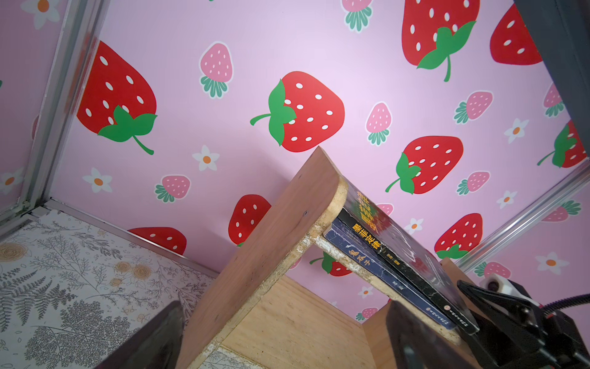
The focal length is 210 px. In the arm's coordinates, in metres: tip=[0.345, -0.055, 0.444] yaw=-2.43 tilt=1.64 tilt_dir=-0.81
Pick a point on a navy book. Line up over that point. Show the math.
Navy book: at (339, 235)
Going straight down, the gripper lands: below the picture
Gap right in the picture ≈ 0.065 m
Gap up in the picture ≈ 0.114 m
Picture right, in the arm's axes = (cos(yaw), sin(yaw)) = (cos(-2.43), sin(-2.43)) = (-0.757, -0.653)
Picture up, in the arm's axes = (-sin(yaw), cos(yaw)) = (0.653, -0.757)
Move = gap right × picture right + gap up × picture up = 0.065 × (-0.757, -0.653) + 0.114 × (0.653, -0.757) = (0.025, -0.129) m
Goal = tip + move = (0.345, -0.055) + (0.025, -0.129) = (0.370, -0.184) m
Length of the move = √(0.025² + (-0.129)²) = 0.131 m
Lined up already (within 0.02 m)? 0.131 ≥ 0.02, so no
